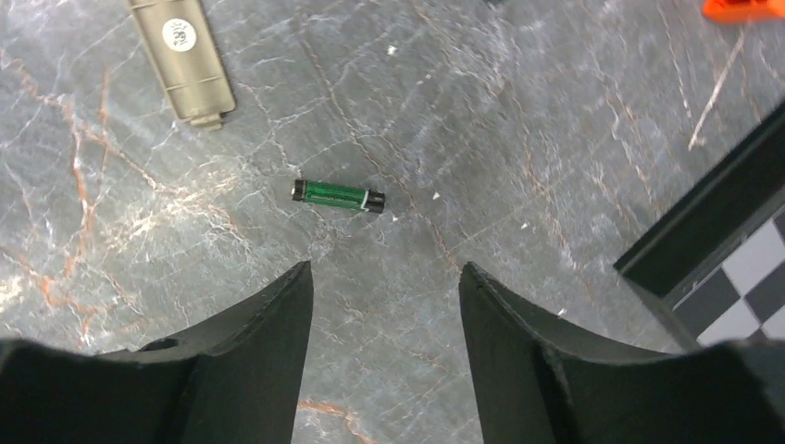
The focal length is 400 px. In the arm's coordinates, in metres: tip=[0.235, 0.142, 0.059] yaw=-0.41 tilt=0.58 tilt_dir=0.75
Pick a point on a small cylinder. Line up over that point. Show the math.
Small cylinder: pixel (319, 193)
Where the gripper would land: (359, 219)
Error right in the picture ≈ -0.019 m
Error up in the picture ≈ 0.016 m
Picture right, in the arm's axes = (cos(yaw), sin(yaw)) = (cos(-0.41), sin(-0.41)) = (0.917, -0.399)
Picture up, in the arm's axes = (-sin(yaw), cos(yaw)) = (0.399, 0.917)
Move = error right × picture right + error up × picture up = -0.019 × (0.917, -0.399) + 0.016 × (0.399, 0.917) = (-0.011, 0.022) m
Target = tip + move = (0.235, 0.142) + (-0.011, 0.022) = (0.224, 0.164) m
Distance to move = √((-0.011)² + 0.022²) = 0.025 m
Already lined up (within 0.02 m)? 0.025 ≥ 0.02, so no
